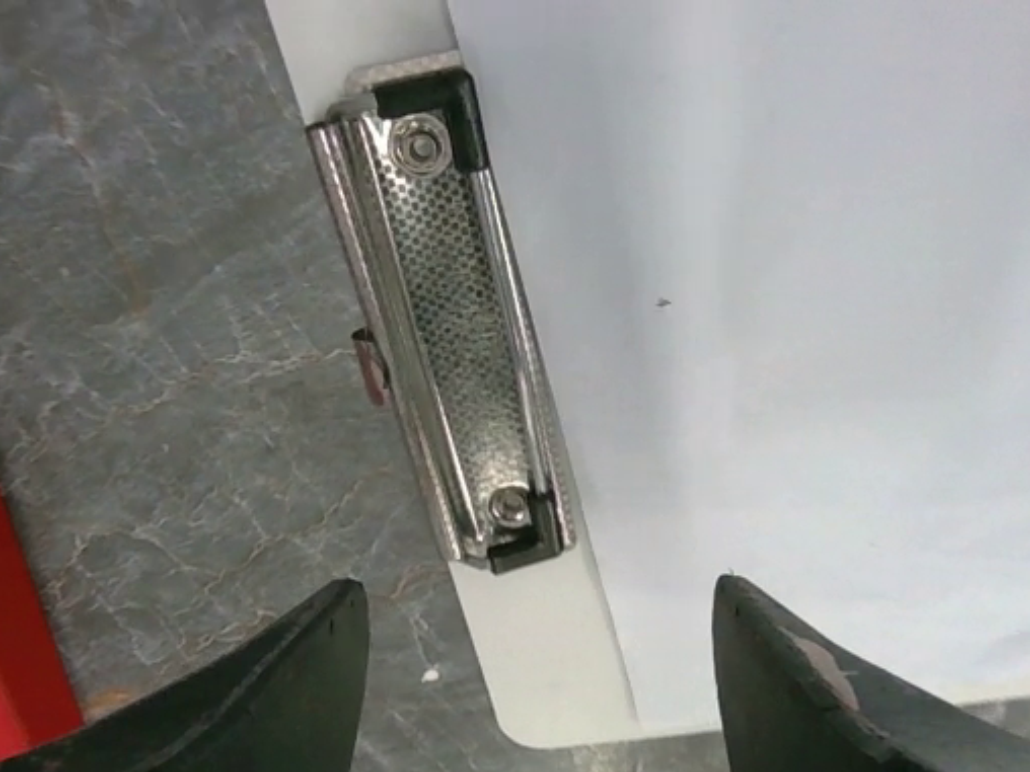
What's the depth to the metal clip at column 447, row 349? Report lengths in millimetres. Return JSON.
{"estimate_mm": 167}
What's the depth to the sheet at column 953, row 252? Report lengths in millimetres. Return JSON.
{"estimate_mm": 152}
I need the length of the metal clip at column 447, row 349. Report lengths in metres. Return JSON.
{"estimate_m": 0.097}
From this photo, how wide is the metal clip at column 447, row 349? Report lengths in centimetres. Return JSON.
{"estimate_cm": 3.3}
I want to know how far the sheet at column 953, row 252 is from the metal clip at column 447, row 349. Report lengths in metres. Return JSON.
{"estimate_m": 0.092}
